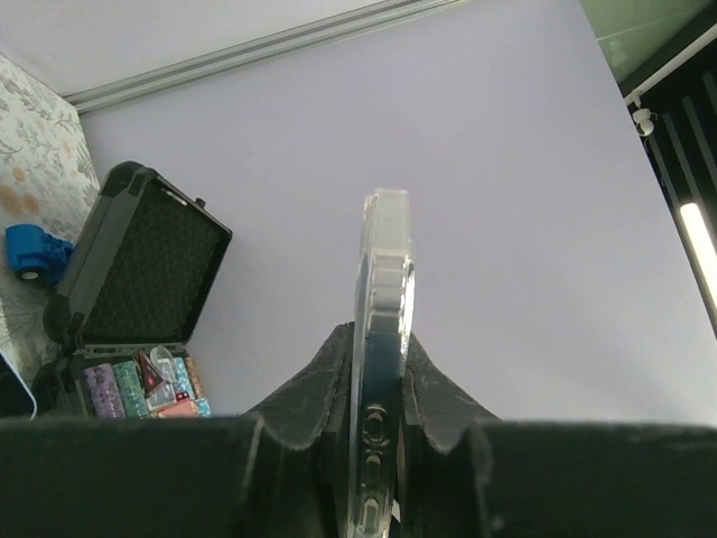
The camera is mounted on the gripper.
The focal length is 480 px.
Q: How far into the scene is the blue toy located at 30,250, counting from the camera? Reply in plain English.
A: Roughly 54.5 centimetres.
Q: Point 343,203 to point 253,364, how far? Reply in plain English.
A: About 32.3 centimetres, straight-line.
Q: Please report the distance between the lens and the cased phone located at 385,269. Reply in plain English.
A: It's about 9.9 centimetres away.
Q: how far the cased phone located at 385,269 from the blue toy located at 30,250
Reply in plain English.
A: Best guess: 57.7 centimetres.
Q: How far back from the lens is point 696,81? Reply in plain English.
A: Roughly 209.7 centimetres from the viewpoint.
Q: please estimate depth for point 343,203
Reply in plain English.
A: 86.4 centimetres from the camera.
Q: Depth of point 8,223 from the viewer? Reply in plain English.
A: About 57.0 centimetres.
